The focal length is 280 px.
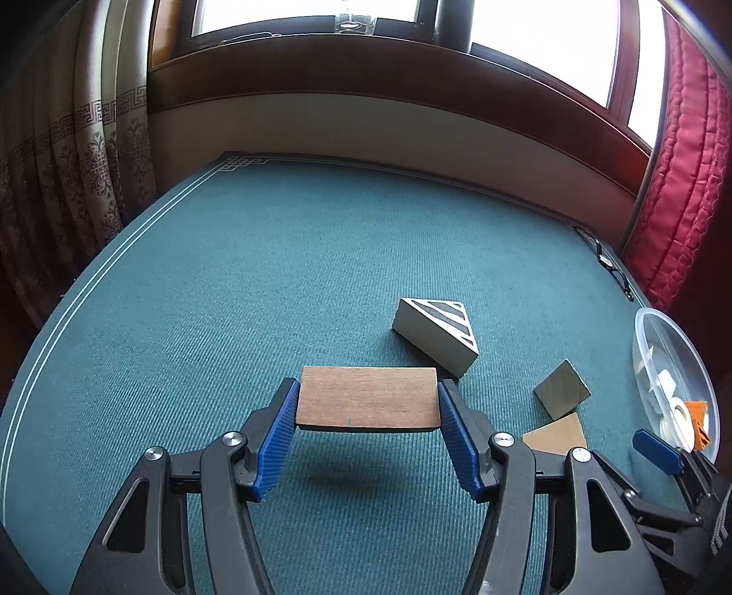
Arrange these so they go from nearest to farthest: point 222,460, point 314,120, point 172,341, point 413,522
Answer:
1. point 222,460
2. point 413,522
3. point 172,341
4. point 314,120

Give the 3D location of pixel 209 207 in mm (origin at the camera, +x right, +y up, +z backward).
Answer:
(-191, 125, -289)

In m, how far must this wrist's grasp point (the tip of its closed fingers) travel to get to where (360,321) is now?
0.074

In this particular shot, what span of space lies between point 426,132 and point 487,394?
1.394 ft

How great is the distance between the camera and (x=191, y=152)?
16.96 inches

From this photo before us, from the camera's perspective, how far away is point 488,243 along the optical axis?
30.6 cm

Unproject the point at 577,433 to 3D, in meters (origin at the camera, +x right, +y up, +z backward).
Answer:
(0.128, -0.075, -0.124)

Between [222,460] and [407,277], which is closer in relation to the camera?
[222,460]

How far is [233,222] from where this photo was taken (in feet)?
0.886

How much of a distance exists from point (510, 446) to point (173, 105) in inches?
27.13

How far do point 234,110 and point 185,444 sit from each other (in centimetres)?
53.0

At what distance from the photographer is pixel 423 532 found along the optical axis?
10.8 cm

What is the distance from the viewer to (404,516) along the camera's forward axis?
0.113 metres

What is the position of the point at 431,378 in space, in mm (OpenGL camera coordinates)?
(28, -30, -118)

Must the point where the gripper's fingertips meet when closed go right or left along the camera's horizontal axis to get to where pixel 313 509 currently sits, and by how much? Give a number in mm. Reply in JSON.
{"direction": "left", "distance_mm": 26}

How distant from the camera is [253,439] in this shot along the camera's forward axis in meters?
0.076

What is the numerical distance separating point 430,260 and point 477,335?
3.63 inches

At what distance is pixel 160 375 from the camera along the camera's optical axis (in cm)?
14.4

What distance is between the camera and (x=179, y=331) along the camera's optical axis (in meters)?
0.169

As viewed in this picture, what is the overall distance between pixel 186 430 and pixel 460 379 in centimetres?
17.2

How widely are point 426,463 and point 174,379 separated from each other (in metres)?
0.159

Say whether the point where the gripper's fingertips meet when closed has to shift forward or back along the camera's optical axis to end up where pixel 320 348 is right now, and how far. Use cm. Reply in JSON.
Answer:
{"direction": "forward", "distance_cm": 4.9}

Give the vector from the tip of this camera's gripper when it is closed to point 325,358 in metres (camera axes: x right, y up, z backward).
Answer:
(-0.026, 0.005, -0.044)

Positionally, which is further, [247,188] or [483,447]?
[247,188]

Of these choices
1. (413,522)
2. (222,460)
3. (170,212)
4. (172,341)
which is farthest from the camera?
(170,212)

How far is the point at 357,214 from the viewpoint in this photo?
0.306m

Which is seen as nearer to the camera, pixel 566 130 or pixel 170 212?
pixel 170 212
